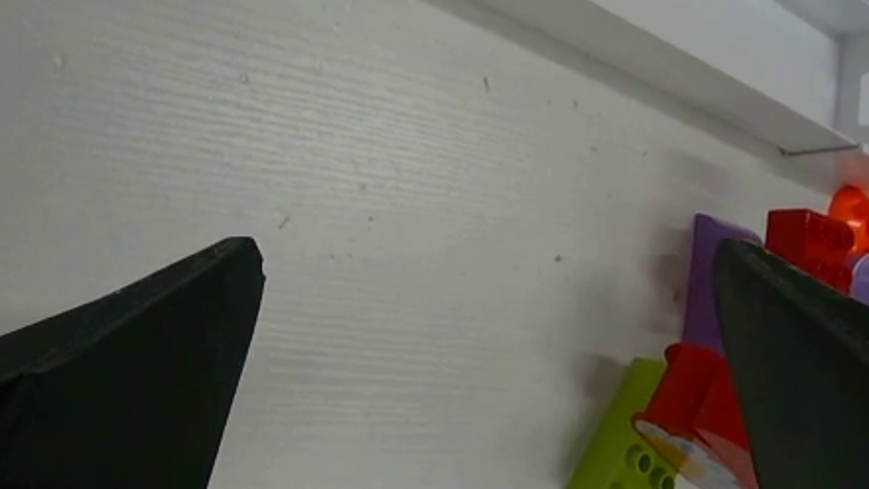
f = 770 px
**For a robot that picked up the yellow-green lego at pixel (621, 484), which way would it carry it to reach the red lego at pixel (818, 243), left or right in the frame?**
right

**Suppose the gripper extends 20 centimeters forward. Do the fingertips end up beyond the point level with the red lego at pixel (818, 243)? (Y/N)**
Y

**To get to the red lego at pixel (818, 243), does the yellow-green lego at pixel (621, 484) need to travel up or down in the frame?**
up

